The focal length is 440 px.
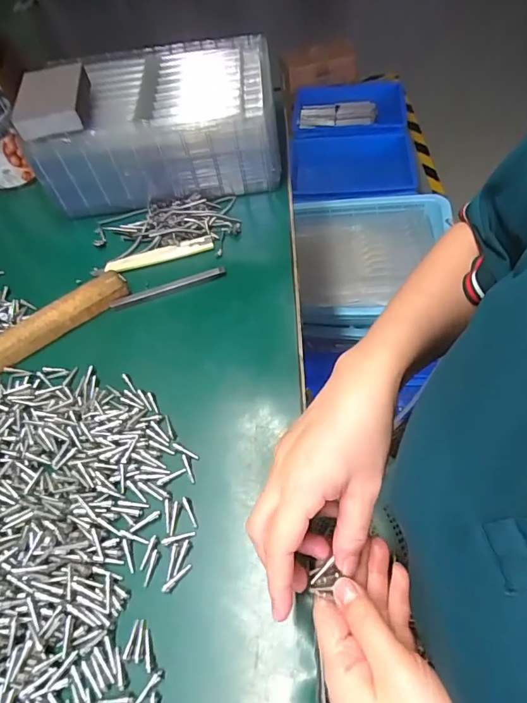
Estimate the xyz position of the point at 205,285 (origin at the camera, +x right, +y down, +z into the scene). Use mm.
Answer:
(-61, -69, 463)

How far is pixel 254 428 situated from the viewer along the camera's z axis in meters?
0.368

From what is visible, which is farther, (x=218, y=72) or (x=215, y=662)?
(x=218, y=72)

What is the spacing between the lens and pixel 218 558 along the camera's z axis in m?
0.317

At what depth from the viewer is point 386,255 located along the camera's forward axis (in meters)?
0.817

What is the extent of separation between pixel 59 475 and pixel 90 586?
0.094 metres

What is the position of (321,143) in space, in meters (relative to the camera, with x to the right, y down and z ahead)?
(0.198, -0.706, 1.492)

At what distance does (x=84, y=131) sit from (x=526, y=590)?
0.518 m

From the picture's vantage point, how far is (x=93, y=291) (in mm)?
455

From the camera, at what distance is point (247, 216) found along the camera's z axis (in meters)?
0.523

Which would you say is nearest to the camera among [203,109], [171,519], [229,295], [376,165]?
[171,519]

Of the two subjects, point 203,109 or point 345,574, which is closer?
point 345,574

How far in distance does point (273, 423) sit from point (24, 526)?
20.8 cm

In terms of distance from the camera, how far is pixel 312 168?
159.4cm

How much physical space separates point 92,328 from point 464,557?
1.276 ft

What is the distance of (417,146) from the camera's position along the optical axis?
1692mm

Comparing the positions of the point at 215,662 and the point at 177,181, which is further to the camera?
the point at 177,181

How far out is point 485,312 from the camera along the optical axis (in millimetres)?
249

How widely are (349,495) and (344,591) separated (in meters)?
0.057

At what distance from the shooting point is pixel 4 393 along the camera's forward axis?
41.1 centimetres

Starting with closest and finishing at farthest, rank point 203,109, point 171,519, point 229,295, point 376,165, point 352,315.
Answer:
point 171,519 → point 229,295 → point 203,109 → point 352,315 → point 376,165

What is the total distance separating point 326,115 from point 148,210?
1394mm

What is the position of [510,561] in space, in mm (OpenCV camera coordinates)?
(99, 84, 177)
